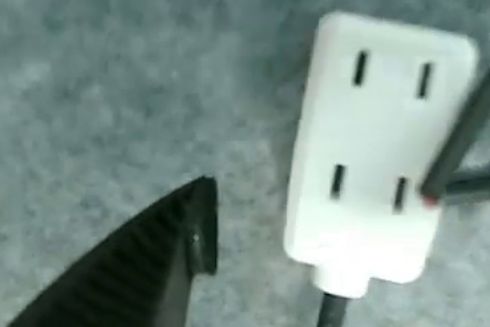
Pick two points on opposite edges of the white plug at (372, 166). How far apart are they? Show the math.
Real size ~ 5.7 cm
Edges: (347, 297), (401, 24)
Size in pixels = sqrt((401 - 347)**2 + (297 - 24)**2) = 278 px
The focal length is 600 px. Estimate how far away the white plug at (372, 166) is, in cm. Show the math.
Distance = focal length * real size / size in pixels = 600 * 5.7 / 278 = 12.3 cm
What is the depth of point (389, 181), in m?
0.118
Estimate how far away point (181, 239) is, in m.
0.105
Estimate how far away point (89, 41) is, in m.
0.127
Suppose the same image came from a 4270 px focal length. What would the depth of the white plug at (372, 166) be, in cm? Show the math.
Distance = focal length * real size / size in pixels = 4270 * 5.7 / 278 = 87.6 cm
